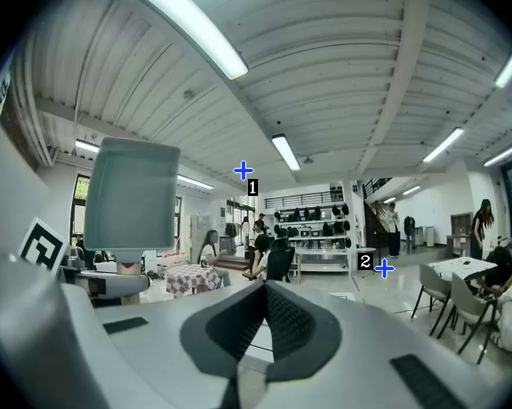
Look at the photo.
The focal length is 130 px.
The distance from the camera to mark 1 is 12.3 ft.
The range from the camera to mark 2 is 7.9 ft.
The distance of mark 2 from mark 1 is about 15.9 ft.
